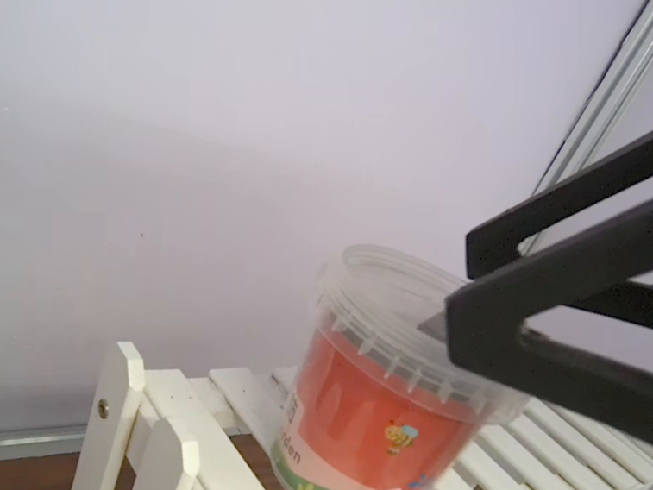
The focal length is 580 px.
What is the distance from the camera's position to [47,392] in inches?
21.17

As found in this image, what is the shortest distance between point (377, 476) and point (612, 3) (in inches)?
27.38

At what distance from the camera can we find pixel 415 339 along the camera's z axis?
14.9cm

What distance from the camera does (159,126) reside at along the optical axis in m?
0.491

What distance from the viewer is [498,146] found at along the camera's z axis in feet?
2.444

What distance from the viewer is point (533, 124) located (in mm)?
762

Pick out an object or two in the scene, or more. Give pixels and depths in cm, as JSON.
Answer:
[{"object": "seed container", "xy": [367, 411], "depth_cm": 14.8}]

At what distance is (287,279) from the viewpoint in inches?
25.82

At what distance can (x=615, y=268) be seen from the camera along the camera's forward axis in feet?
0.386

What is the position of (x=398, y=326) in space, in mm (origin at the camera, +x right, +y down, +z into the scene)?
(18, 21, 151)

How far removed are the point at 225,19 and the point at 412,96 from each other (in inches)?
8.62

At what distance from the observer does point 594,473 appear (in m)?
0.283

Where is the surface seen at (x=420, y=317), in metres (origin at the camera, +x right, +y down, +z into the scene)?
(0.025, 0.020, 0.161)

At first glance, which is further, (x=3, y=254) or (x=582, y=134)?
(x=582, y=134)

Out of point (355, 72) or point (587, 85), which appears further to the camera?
point (587, 85)

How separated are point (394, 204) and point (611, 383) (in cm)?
58.4

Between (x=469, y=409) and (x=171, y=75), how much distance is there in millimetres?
398

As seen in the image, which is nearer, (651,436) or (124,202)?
(651,436)
